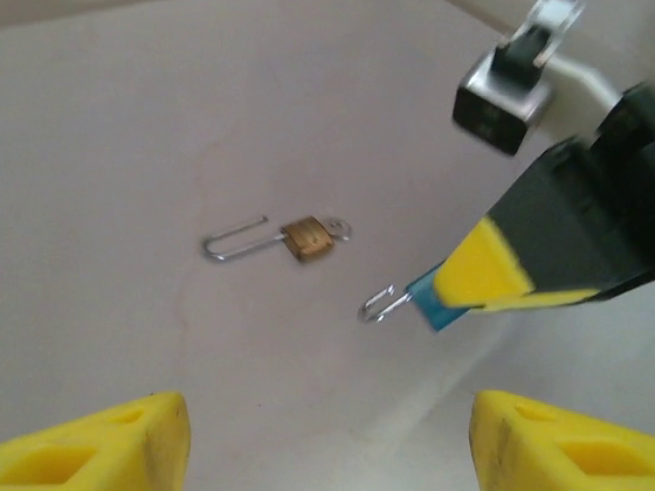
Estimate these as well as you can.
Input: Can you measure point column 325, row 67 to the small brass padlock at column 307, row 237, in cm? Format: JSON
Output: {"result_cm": 24.1}
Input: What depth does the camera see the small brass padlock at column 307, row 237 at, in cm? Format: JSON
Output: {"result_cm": 30.9}
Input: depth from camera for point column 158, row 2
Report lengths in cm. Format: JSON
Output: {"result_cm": 49.1}
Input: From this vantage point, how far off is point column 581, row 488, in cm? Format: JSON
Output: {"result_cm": 5.8}
